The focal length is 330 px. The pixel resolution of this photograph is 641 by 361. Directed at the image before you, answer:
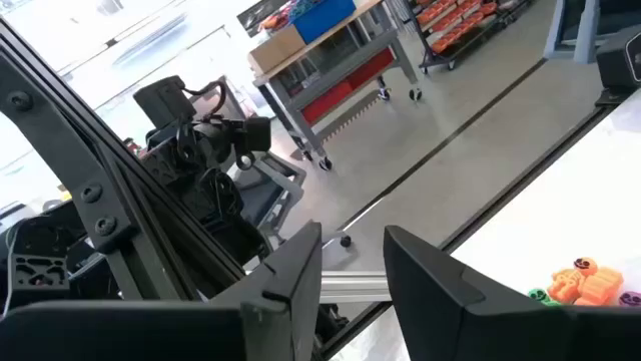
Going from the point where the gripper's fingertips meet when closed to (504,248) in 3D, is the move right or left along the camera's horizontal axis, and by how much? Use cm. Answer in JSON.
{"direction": "right", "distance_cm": 12.1}

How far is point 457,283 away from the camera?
0.067 m

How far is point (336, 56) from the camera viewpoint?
2.186 metres

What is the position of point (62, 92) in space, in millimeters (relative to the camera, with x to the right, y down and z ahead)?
(-153, -53, 189)

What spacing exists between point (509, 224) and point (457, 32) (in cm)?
263.5

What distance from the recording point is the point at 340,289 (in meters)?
0.277

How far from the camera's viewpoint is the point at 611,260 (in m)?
0.185

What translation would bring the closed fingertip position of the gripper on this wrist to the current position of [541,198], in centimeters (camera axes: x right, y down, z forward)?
(15.7, -0.6, 13.5)

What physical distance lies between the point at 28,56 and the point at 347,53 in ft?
7.208

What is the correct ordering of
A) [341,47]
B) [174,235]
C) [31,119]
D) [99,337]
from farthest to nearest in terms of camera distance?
1. [341,47]
2. [174,235]
3. [31,119]
4. [99,337]

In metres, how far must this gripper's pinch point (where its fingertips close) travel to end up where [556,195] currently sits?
0.209

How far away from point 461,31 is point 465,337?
282.1 cm

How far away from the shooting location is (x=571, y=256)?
0.653 feet

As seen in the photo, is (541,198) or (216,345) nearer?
(216,345)

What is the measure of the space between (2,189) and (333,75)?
2.042 metres

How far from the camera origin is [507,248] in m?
0.230

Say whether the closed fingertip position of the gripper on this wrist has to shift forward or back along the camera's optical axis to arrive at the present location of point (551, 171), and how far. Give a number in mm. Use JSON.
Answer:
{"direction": "forward", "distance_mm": 149}

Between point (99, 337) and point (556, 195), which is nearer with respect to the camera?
point (99, 337)

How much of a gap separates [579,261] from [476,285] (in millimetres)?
184

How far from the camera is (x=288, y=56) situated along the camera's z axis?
6.665ft

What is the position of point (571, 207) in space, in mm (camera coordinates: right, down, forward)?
(175, 17, 224)

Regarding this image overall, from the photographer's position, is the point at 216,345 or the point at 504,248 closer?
the point at 216,345

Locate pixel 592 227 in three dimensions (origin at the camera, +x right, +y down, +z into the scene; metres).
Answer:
(0.174, 0.029, 0.205)

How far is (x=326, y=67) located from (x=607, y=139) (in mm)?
2083

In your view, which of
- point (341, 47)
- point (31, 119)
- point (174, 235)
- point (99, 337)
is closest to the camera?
point (99, 337)

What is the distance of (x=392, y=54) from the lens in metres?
2.241

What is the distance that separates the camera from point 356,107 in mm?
2655
